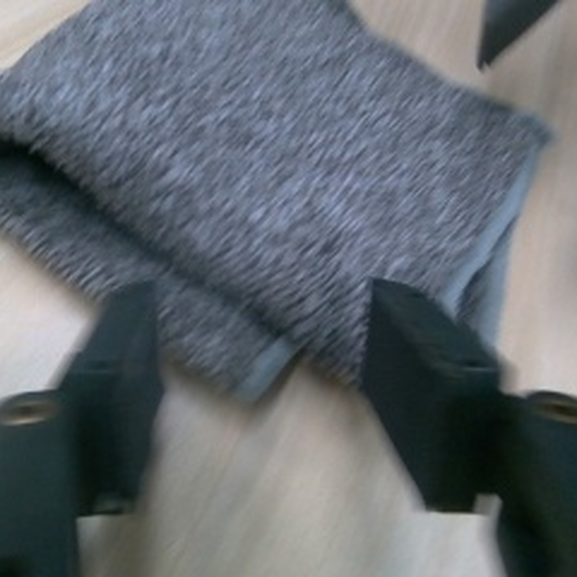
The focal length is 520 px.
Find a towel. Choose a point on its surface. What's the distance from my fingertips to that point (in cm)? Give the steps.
Where the fingertips would meet: pixel (258, 323), depth ≈ 11.4 cm
Towel: pixel (212, 150), depth ≈ 14.0 cm
Ahead = object depth - fingertip depth = 14.0 - 11.4 = 2.6 cm
Right of the fingertips ≈ -1.0 cm
Down from the fingertips ≈ -4.5 cm
Straight-line distance = √(ahead² + right² + down²) = √(2.6² + (-1.0)² + (-4.5)²) = 5.3 cm
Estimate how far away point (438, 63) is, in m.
0.229
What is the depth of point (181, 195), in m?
0.124
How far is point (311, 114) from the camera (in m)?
0.166
